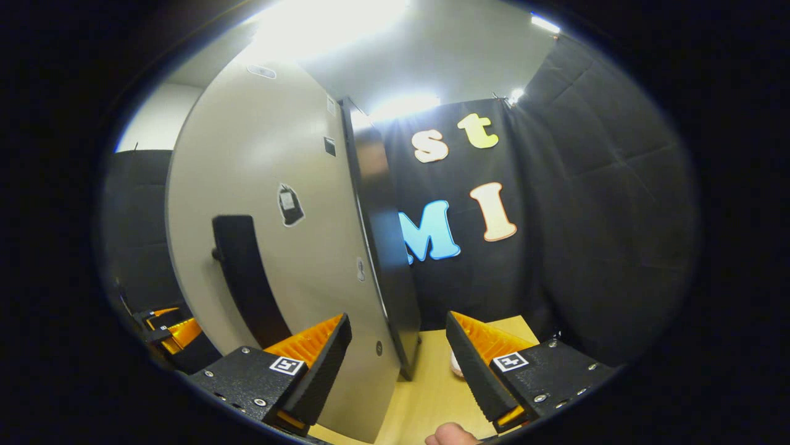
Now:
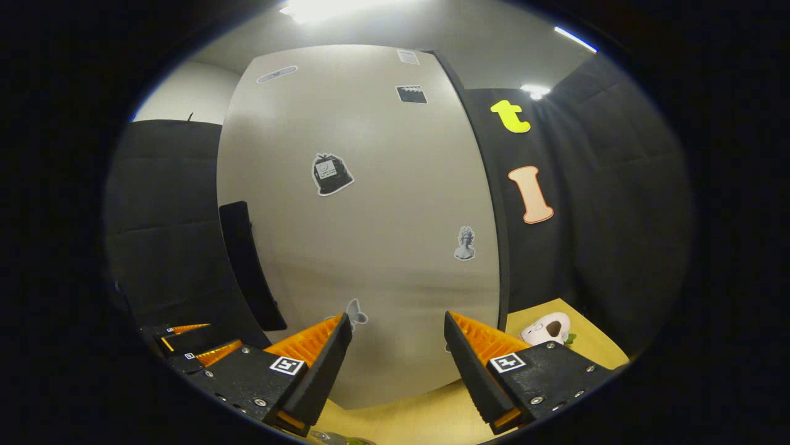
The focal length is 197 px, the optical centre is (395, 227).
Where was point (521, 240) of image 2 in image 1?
[481, 258]
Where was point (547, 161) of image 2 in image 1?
[513, 175]
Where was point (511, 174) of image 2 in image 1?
[473, 192]
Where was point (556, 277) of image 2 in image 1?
[520, 294]
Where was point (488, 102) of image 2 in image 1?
[456, 119]
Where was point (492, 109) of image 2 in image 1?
[459, 125]
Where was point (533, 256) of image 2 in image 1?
[493, 273]
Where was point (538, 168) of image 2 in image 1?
[502, 184]
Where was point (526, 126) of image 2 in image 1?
[493, 139]
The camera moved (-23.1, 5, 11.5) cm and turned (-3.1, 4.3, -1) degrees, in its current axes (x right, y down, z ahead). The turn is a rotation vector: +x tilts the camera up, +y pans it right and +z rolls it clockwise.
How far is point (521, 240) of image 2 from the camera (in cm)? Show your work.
Same point in image 1: (481, 258)
Lens distortion: too large to triangulate
Depth by eye ≈ 72.0 cm
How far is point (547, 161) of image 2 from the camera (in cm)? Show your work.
Same point in image 1: (513, 175)
Lens distortion: too large to triangulate
Depth by eye ≈ 70.5 cm
